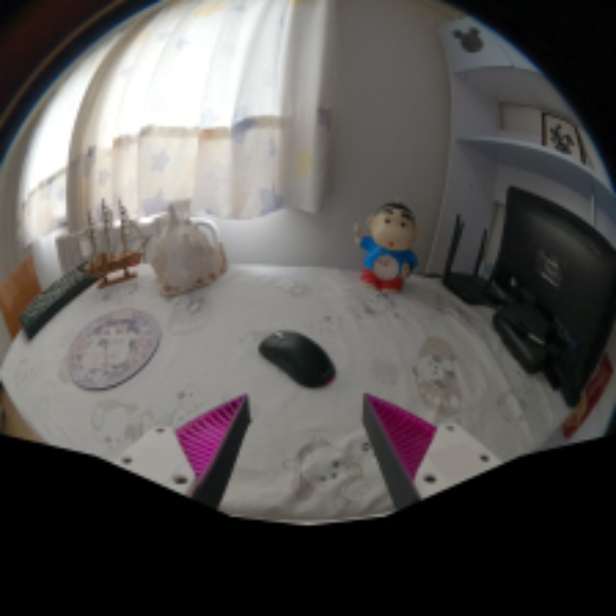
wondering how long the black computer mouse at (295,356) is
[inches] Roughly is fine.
Roughly 4 in at its longest.
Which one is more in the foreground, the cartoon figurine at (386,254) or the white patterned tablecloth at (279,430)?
the white patterned tablecloth
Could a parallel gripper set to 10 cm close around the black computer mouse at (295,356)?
Yep.
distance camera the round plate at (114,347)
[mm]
Close to 314 mm.
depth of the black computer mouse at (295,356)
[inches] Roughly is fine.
The camera is 13 in from the black computer mouse at (295,356).
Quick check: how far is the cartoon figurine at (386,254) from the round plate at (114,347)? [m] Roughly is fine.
The distance is about 0.61 m.
